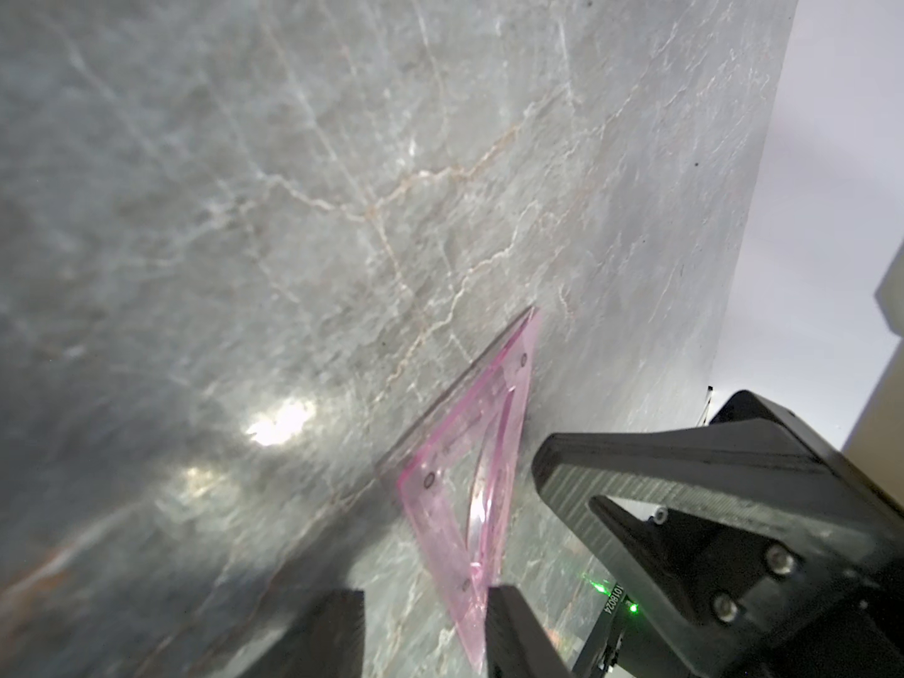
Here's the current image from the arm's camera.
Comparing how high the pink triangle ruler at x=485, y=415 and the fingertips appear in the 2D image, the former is higher.
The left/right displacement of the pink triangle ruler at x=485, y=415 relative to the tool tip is 2.0 cm right.
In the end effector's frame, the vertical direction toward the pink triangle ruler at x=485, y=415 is up.
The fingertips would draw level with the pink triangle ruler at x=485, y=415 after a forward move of 4.1 cm.
